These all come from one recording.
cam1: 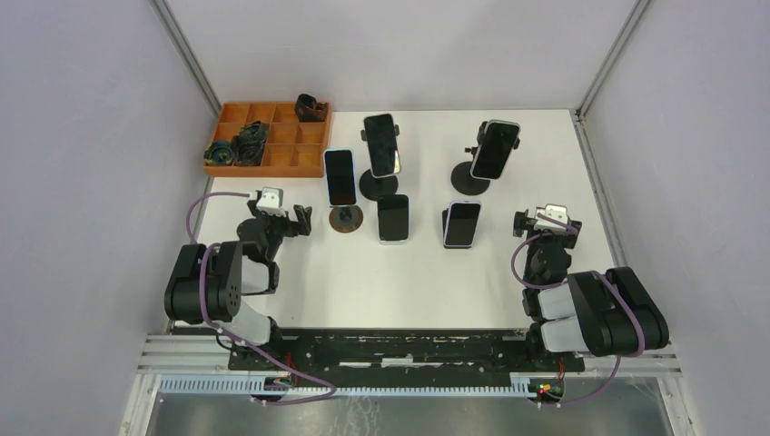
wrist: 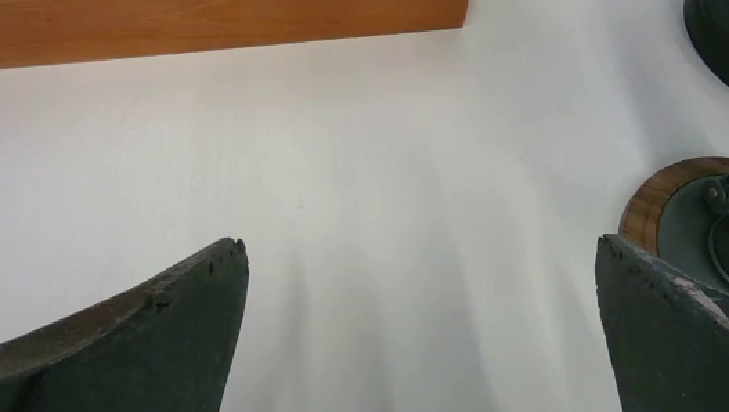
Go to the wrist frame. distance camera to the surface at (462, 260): 21.8cm
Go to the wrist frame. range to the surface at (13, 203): 23.5cm
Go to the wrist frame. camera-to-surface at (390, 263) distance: 21.9cm
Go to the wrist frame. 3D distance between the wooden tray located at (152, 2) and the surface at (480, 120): 13.9cm
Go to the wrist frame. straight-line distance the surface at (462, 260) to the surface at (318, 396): 6.8cm
